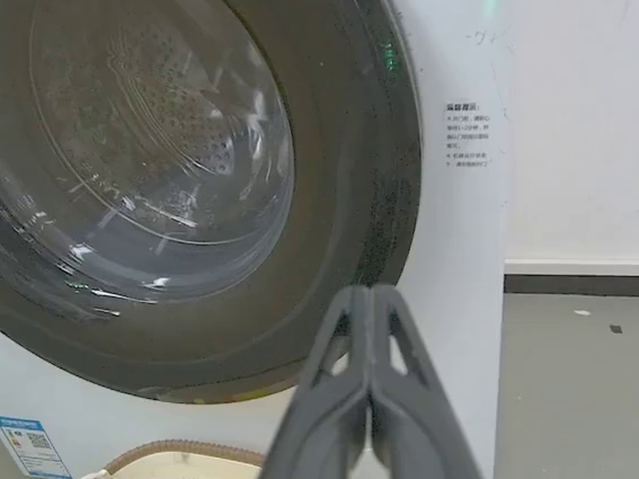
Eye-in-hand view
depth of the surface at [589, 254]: 94.4 centimeters
